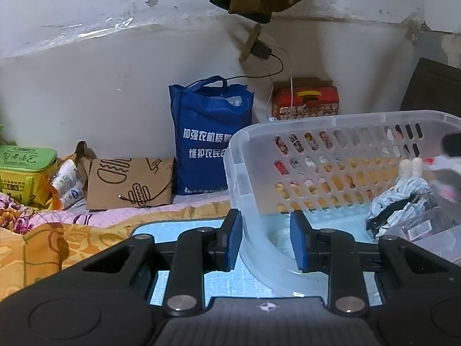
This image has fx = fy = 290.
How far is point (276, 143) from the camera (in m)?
0.285
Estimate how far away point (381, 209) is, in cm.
28.6
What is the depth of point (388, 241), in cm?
8.9
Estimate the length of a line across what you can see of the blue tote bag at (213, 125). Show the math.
Real size ~ 38.3 cm
Endpoints: (210, 76), (217, 191)
Apparent size = sqrt((217 - 210)**2 + (191 - 76)**2) = 115 px
